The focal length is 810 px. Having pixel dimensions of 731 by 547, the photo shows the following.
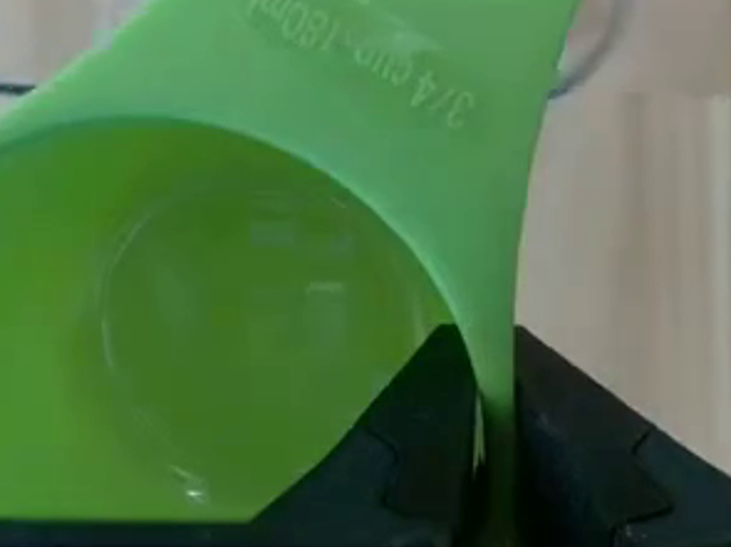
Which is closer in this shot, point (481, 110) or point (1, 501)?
point (481, 110)

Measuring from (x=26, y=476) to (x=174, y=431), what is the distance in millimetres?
23

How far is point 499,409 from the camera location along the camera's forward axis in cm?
8.9

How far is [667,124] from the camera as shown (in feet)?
0.890

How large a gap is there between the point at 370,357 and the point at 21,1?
228 millimetres

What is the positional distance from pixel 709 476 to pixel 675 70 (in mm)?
239

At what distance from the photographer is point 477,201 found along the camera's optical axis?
3.52 inches

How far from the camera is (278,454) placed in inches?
5.37

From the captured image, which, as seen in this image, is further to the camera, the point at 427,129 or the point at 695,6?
the point at 695,6

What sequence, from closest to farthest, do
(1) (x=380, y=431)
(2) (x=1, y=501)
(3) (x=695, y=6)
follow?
(1) (x=380, y=431) < (2) (x=1, y=501) < (3) (x=695, y=6)

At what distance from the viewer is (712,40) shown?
0.891 ft

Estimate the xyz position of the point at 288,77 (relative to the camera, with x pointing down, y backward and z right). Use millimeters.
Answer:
(-22, -89, -8)

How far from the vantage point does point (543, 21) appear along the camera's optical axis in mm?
90

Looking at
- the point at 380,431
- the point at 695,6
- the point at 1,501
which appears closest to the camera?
the point at 380,431

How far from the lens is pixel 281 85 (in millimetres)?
89

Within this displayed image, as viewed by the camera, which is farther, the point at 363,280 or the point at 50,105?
the point at 363,280

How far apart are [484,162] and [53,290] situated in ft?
0.236

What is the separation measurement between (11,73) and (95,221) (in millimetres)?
195

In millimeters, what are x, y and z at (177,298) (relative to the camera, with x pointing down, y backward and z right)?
(4, -133, -30)

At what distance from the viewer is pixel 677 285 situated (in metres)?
0.268

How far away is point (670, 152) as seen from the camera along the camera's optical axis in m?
0.271

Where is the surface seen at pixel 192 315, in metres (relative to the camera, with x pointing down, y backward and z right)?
(0.007, -0.134, -0.028)

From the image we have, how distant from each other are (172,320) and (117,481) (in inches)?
1.04
